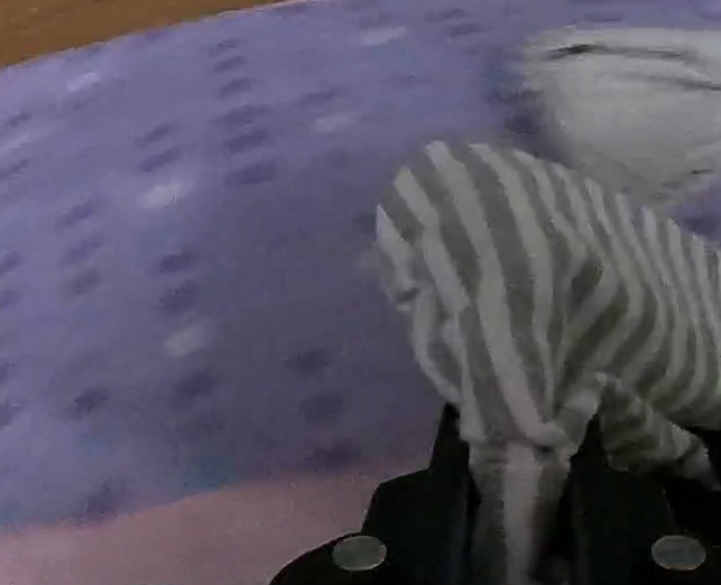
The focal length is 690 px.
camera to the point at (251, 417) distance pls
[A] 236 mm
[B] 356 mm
[A]
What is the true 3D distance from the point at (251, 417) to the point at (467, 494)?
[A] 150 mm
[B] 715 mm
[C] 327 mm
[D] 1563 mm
[A]
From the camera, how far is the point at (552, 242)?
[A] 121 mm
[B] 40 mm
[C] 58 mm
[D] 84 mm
[A]
